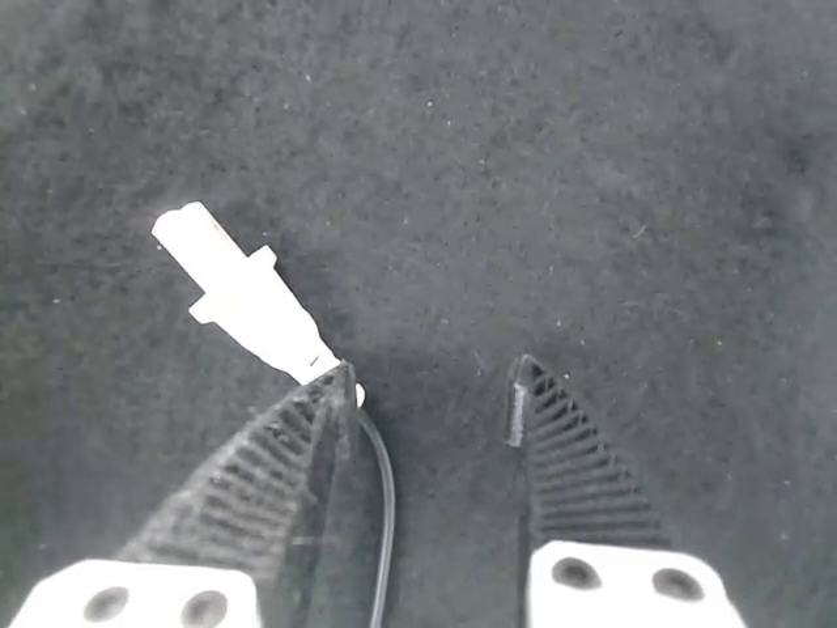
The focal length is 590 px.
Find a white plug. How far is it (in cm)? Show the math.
Location: (249, 300)
Opposite edges: (186, 206), (285, 372)
Size in the image = sqrt((285 - 186)^2 + (372 - 206)^2) = 193 px
Actual size ≈ 4.0 cm
Depth = focal length * actual size / size in the image = 590 * 4.0 / 193 = 12.2 cm
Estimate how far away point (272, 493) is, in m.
0.090
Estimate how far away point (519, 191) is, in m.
0.133
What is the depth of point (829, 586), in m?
0.142
